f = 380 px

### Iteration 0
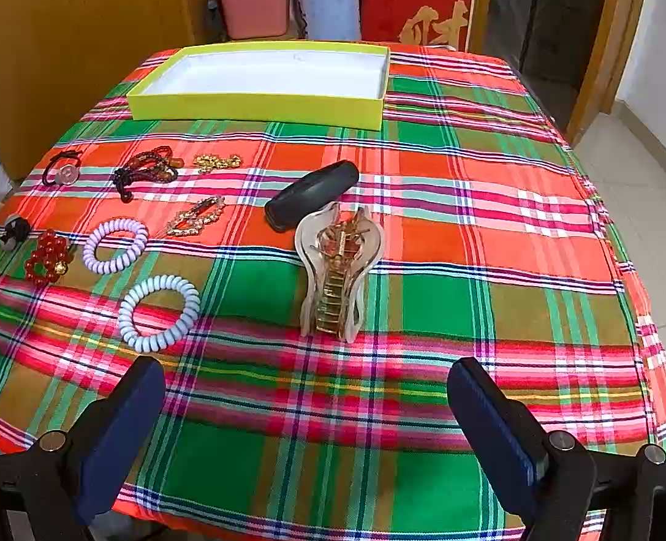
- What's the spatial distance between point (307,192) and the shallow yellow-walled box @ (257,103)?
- 0.155m

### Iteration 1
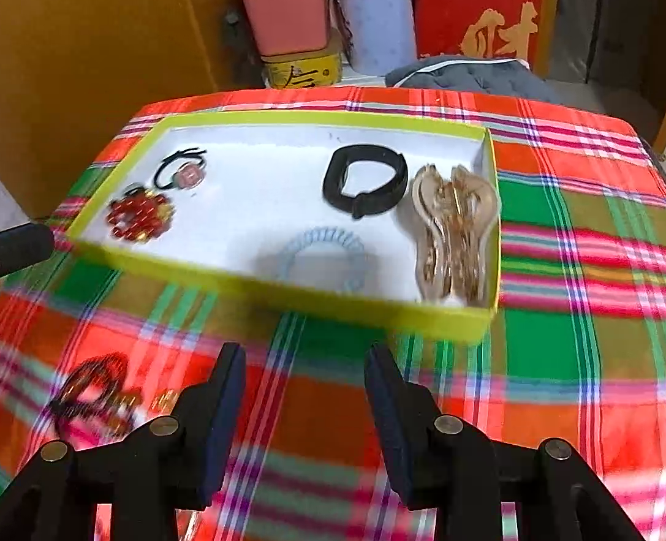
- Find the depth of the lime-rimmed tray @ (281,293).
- 0.190m

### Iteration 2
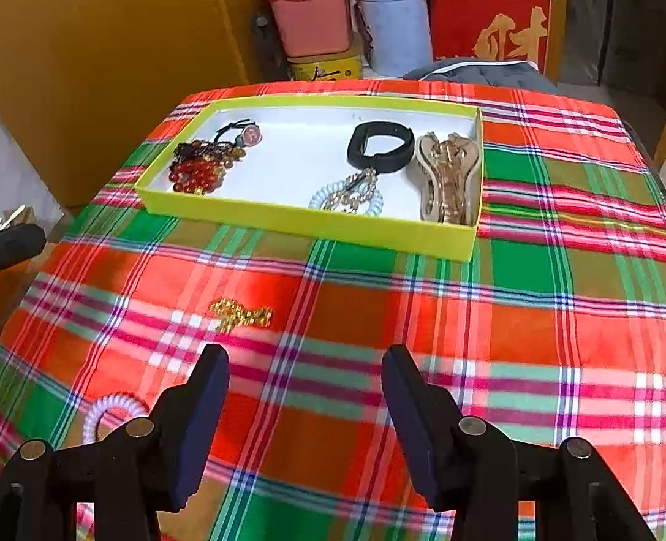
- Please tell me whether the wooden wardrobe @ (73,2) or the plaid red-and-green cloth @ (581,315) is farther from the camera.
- The wooden wardrobe
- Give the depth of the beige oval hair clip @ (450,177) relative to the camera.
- 0.234m
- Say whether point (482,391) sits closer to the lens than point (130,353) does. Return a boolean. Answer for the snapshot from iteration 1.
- True
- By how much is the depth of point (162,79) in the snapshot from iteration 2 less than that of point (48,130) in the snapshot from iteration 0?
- 0.124m
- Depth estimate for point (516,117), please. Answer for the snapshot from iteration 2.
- 0.335m
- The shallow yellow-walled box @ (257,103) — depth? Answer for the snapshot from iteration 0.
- 0.328m
